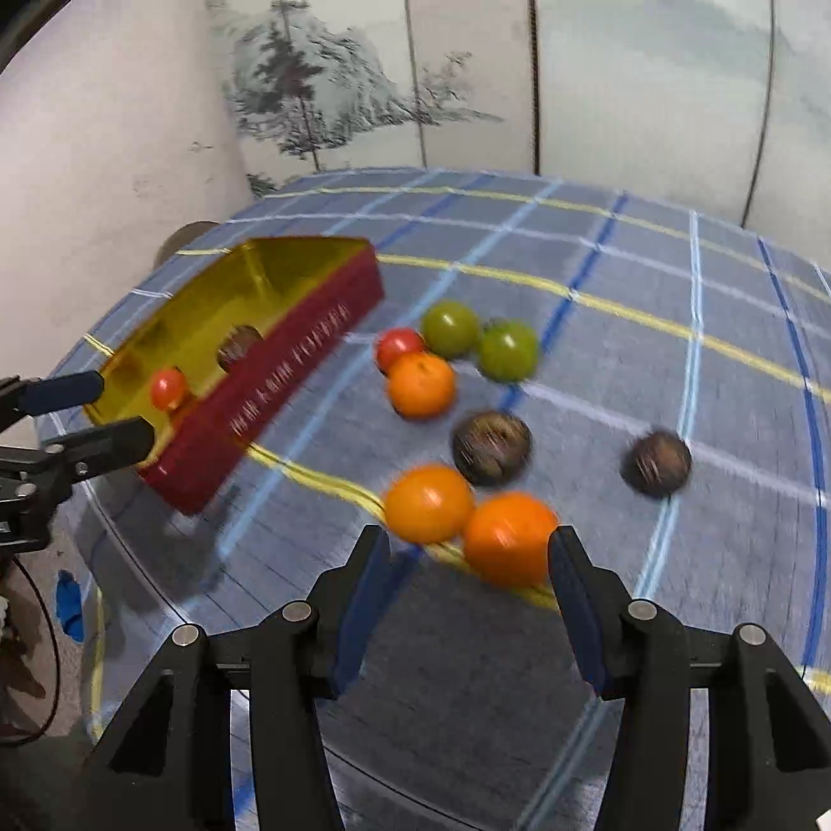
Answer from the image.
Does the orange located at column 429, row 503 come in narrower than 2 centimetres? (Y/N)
N
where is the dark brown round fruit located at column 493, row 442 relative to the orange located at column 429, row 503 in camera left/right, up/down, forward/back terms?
Right by 2.7 centimetres / up by 2.4 centimetres / forward by 2.4 centimetres
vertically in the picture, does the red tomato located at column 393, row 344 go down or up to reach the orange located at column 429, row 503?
Down
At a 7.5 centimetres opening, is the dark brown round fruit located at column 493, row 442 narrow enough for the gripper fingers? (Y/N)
Y
